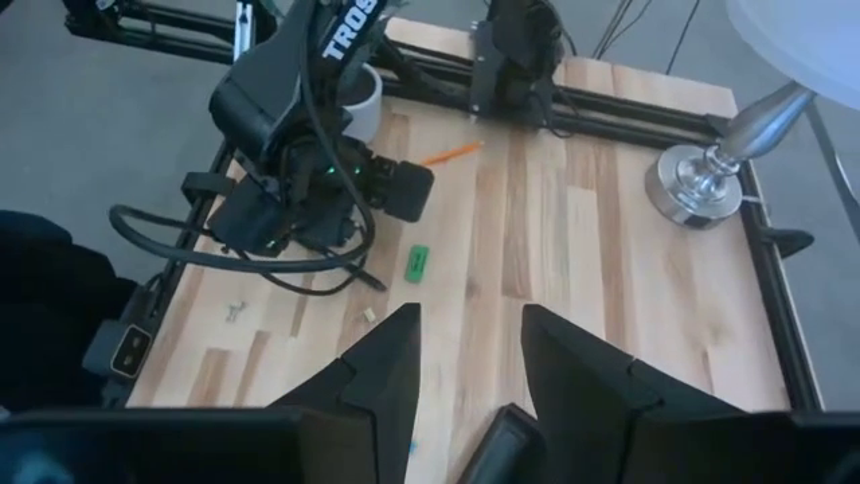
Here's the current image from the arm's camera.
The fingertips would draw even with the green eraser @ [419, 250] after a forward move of forty centimetres.
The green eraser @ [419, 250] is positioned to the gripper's left.
